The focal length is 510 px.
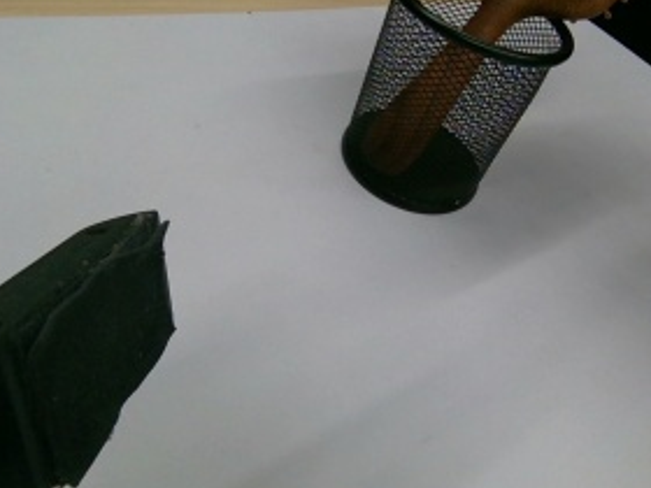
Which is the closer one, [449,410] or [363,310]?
[449,410]

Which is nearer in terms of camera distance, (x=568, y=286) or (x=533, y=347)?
(x=533, y=347)

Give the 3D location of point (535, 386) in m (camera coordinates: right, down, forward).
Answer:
(0.092, 0.063, 0.213)

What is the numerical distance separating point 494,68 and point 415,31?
0.119ft

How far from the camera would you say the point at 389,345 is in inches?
8.30

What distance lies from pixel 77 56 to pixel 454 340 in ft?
0.81

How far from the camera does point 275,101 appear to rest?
30.1cm

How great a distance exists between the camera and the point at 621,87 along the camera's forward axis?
1.428 ft

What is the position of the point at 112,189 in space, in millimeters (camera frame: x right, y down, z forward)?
(-92, -24, 232)

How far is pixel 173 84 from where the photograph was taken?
0.948 feet

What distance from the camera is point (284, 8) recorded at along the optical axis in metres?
0.41

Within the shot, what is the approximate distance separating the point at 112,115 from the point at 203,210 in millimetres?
76

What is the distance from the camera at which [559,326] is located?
237 mm

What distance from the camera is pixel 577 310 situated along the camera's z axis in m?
0.25

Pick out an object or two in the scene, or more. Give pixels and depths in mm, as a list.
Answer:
- cup (459,115): 219 mm

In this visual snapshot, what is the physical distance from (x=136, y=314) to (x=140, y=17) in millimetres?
303

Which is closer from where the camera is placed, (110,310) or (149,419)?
(110,310)

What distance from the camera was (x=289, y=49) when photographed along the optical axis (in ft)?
1.12
